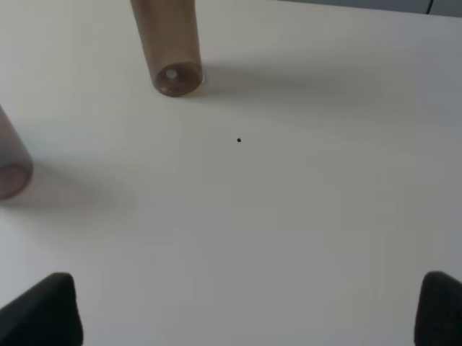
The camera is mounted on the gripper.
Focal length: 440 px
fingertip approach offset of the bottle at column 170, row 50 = 37.5 centimetres
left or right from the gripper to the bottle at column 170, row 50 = Left
